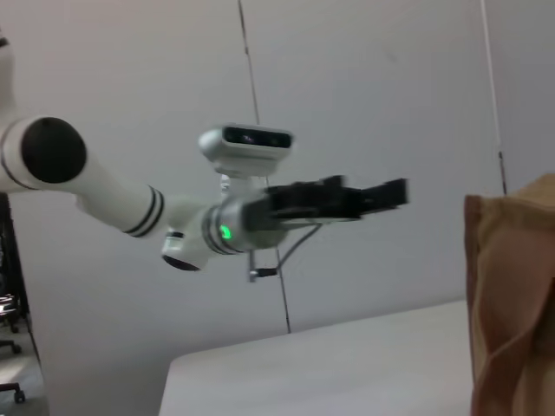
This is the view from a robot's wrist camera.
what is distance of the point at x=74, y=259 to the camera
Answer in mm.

821 millimeters.

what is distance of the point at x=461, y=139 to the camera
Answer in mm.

895 millimeters.

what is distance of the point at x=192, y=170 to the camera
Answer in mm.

834 millimeters.

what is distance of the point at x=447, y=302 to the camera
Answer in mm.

896 millimeters.

